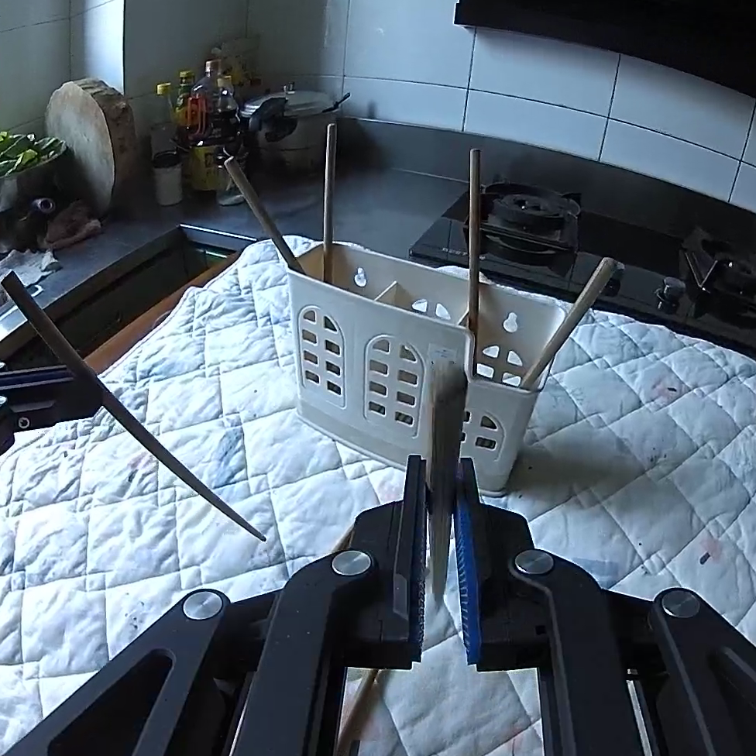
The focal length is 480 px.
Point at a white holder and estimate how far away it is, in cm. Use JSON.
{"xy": [367, 333], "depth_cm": 31.7}
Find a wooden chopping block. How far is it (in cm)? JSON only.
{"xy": [87, 113], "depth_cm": 64.4}
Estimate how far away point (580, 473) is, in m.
0.390
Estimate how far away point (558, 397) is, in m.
0.467
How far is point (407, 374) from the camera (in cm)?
32.2
